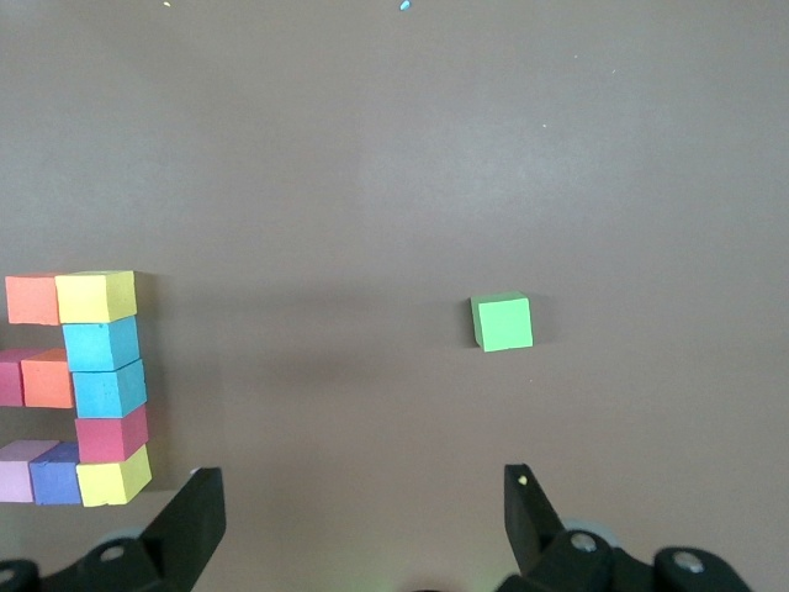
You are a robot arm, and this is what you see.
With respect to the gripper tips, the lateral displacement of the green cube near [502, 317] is 5.5 inches right.
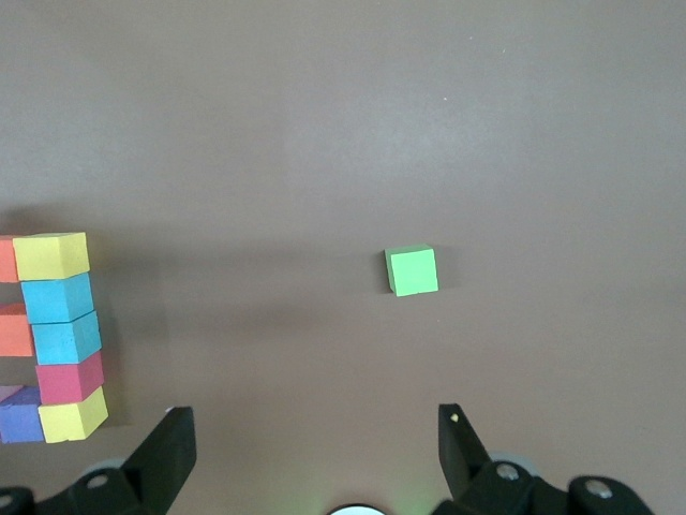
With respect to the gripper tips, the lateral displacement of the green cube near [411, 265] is 4.1 inches right.
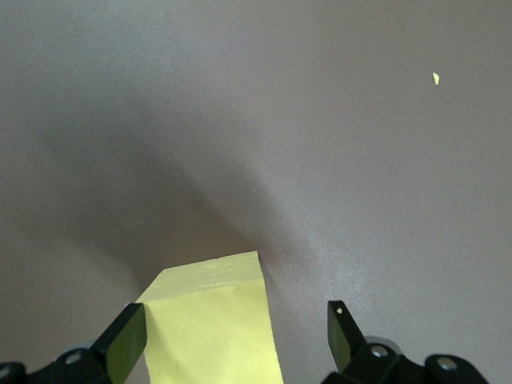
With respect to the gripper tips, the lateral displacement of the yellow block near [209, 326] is 0.5 inches left.
